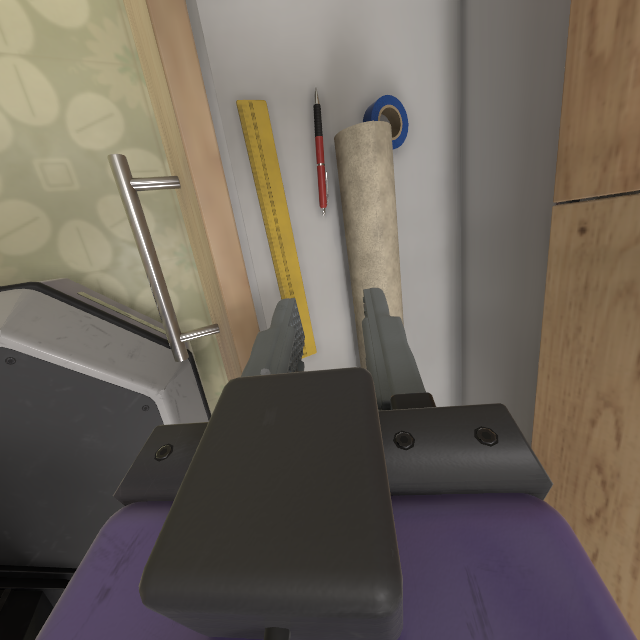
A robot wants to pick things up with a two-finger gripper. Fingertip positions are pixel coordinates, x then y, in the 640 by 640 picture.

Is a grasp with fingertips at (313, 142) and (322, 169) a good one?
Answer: No

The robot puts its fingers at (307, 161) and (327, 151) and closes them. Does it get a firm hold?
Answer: Yes

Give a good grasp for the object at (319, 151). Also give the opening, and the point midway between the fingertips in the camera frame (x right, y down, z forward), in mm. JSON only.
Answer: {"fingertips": [[307, 153], [329, 156]], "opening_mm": 31, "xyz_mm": [-2, -206, 346]}

